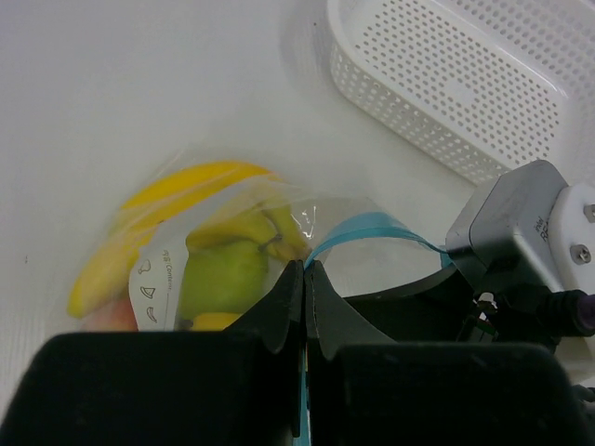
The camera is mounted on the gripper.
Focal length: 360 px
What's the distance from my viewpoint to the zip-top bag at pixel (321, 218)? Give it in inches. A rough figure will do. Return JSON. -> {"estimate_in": 14}
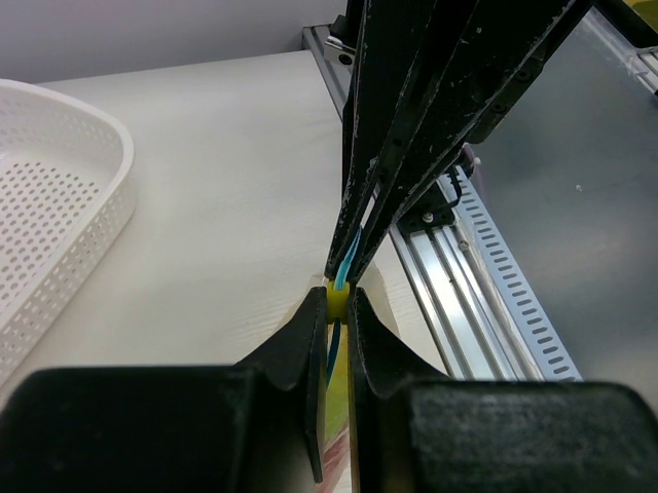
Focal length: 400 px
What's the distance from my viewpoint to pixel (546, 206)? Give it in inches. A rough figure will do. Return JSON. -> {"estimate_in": 20}
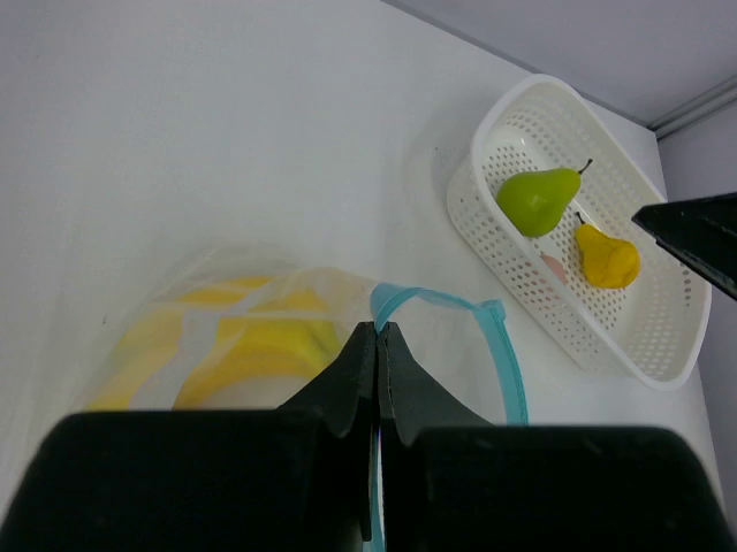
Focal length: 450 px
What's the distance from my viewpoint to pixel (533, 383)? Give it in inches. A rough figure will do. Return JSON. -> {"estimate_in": 19}
